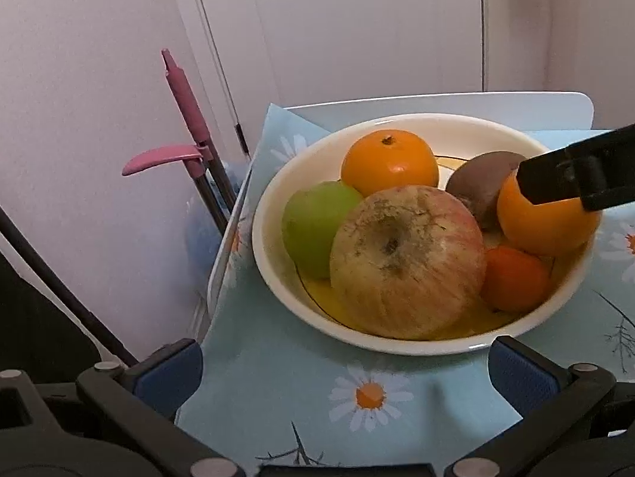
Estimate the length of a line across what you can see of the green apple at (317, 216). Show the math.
Physical span ≈ 5.2 cm
Endpoints: (296, 267), (332, 181)
Span in the image = √((332 - 296)² + (267 - 181)²) = 93 px
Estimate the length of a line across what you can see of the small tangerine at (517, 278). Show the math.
Physical span ≈ 3.1 cm
Endpoints: (514, 313), (521, 251)
Span in the image = √((521 - 514)² + (313 - 251)²) = 62 px
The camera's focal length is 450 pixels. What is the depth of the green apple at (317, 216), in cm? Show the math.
Depth = focal length · physical span / span in the image = 450 · 5.2 / 93 = 25.2 cm
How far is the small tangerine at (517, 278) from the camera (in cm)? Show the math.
Depth = focal length · physical span / span in the image = 450 · 3.1 / 62 = 22.5 cm
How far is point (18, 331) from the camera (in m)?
0.380
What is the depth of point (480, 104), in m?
0.340
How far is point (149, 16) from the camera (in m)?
0.938
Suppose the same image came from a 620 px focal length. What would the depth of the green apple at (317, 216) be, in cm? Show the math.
Depth = focal length · physical span / span in the image = 620 · 5.2 / 93 = 34.7 cm
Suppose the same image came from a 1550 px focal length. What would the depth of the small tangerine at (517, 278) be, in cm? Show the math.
Depth = focal length · physical span / span in the image = 1550 · 3.1 / 62 = 77.5 cm
